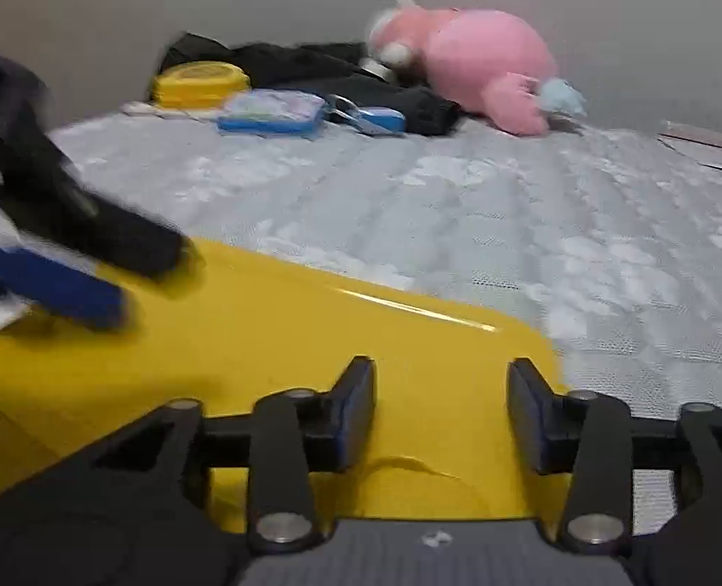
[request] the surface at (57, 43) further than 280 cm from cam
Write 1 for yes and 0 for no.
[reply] 0
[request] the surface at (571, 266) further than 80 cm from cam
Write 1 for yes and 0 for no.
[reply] 0
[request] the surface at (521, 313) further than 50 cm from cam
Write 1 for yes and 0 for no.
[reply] 0
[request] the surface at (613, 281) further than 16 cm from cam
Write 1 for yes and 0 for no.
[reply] 1
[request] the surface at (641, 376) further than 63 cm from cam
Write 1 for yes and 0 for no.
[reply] 0
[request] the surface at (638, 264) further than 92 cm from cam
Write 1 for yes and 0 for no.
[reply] 0
